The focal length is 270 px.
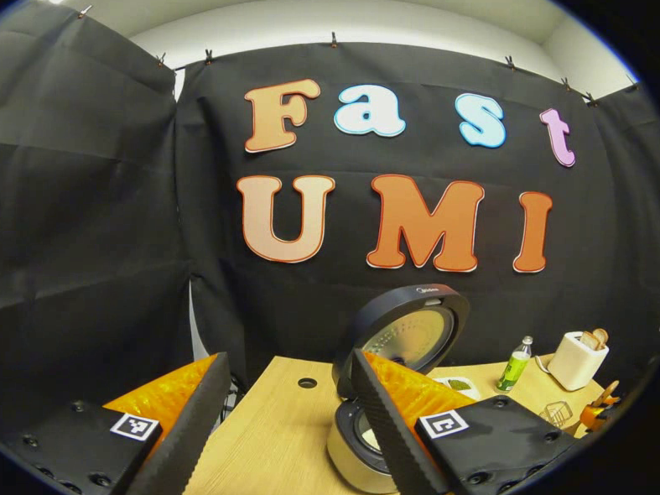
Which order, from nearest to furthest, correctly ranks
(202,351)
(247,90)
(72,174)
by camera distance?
(72,174) → (247,90) → (202,351)

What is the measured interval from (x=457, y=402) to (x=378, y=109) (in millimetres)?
931

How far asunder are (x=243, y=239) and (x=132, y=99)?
0.730 meters

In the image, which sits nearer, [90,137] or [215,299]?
[90,137]

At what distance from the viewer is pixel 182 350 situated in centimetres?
88.3

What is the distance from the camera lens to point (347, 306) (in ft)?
2.870

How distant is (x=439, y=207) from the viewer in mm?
778

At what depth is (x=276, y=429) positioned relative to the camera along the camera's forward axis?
485 mm

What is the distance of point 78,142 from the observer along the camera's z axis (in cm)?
41.3

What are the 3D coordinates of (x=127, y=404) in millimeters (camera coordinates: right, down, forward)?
(-79, 77, 69)

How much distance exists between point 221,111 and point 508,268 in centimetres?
122.6

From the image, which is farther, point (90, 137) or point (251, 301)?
point (251, 301)

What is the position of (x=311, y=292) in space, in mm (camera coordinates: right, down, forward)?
(-60, 173, 896)

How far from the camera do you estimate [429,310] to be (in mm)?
383

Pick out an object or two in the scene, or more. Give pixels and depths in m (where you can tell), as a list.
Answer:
- open rice cooker [418,292]: 0.363 m
- open-lidded rice cooker [362,452]
- table [267,463]

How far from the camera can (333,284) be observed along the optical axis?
0.872m

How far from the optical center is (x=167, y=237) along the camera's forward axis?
0.844m

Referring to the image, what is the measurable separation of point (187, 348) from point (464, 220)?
1.166 meters
